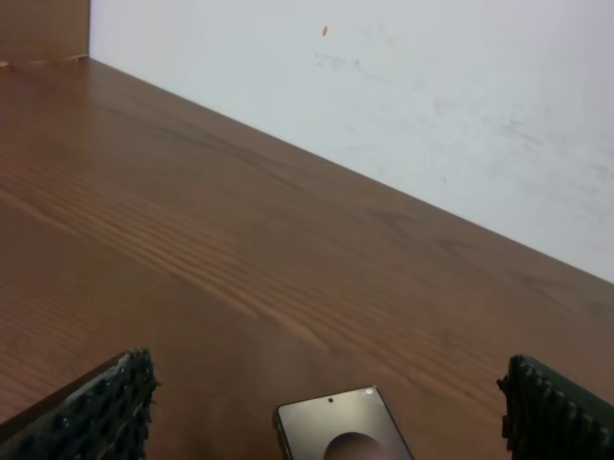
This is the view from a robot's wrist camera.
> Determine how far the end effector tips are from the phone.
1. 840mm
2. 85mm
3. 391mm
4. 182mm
4
